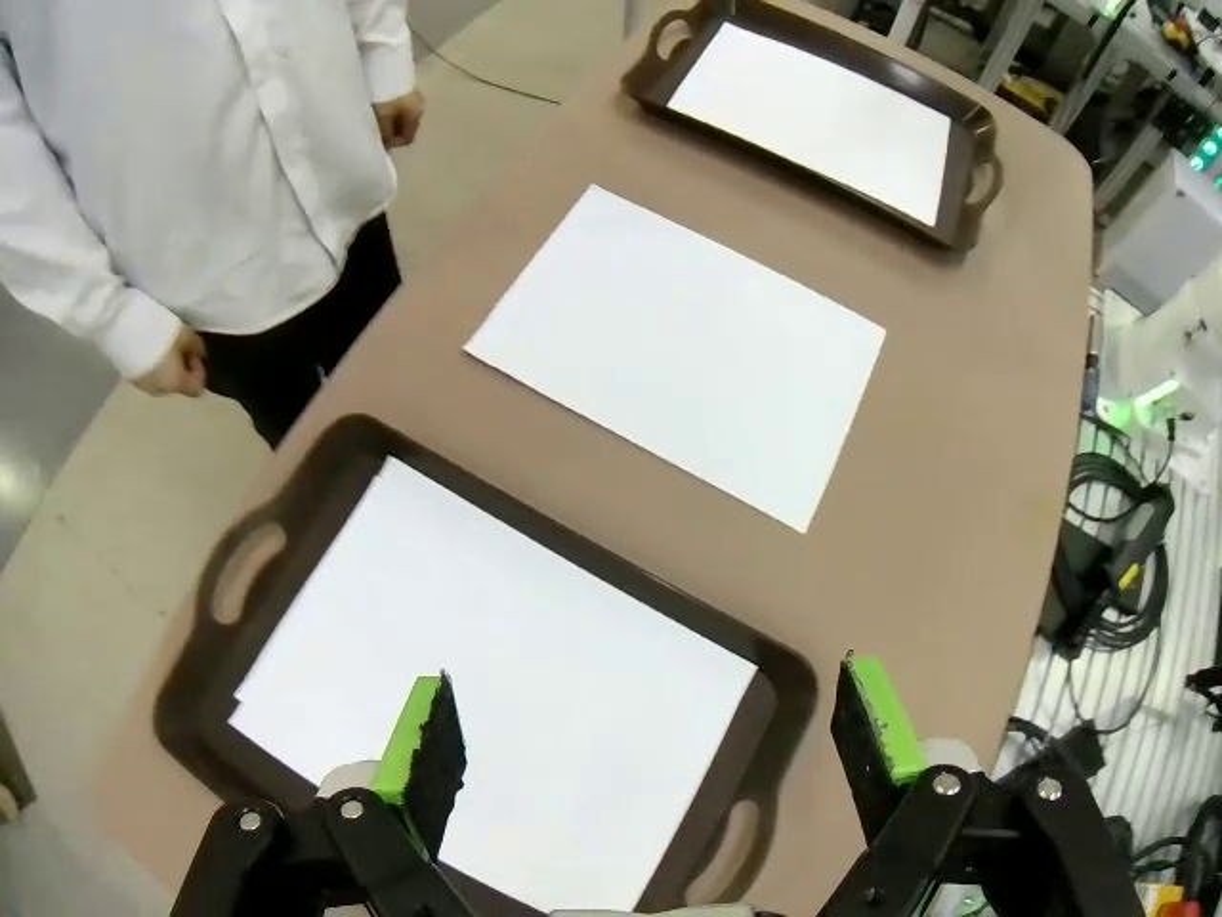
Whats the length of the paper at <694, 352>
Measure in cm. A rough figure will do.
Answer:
approximately 30 centimetres
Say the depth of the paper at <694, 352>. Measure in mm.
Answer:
approximately 545 millimetres
